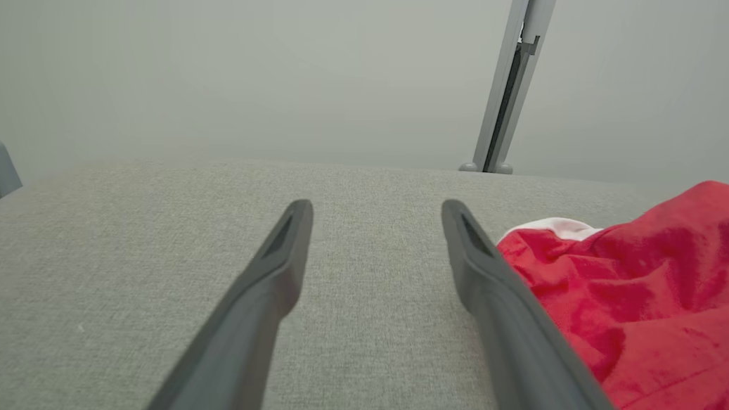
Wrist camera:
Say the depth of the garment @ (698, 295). 18.4 cm
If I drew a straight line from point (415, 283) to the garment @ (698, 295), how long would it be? 17.5 cm
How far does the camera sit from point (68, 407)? 16.4 cm
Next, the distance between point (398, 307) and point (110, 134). 83.0 cm
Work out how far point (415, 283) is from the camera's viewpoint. 24.3 cm
